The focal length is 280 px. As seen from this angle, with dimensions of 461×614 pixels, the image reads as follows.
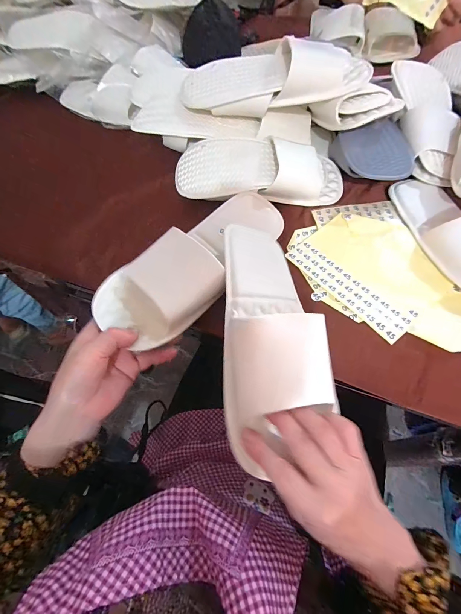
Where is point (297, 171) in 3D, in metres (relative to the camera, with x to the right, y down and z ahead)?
(0.093, -0.188, 0.390)

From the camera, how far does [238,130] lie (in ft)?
1.44

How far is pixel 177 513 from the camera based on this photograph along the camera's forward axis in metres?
0.26

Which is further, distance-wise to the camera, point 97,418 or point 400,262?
point 400,262

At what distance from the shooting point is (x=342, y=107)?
0.41m

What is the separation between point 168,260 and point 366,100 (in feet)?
1.25

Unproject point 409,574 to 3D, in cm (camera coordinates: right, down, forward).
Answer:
(14.2, 21.3, 22.3)

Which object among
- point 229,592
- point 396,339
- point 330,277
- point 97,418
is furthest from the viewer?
point 330,277

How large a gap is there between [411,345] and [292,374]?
155 mm

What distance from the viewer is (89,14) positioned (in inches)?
23.47

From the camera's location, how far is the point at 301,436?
0.763 ft

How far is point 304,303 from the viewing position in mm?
336

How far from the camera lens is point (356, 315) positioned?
0.33 m

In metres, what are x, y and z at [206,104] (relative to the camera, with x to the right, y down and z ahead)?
(-0.037, -0.309, 0.430)

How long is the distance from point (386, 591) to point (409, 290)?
288 mm

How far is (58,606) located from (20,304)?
35.59 inches

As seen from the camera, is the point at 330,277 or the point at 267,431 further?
the point at 330,277

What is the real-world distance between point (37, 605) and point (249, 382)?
0.21 meters

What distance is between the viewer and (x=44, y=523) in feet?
0.86

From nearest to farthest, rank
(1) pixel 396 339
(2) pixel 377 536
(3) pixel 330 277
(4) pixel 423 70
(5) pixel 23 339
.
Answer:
1. (2) pixel 377 536
2. (1) pixel 396 339
3. (3) pixel 330 277
4. (4) pixel 423 70
5. (5) pixel 23 339

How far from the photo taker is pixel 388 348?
30.9 centimetres

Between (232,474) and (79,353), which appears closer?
(79,353)

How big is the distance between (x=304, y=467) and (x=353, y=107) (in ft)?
1.57
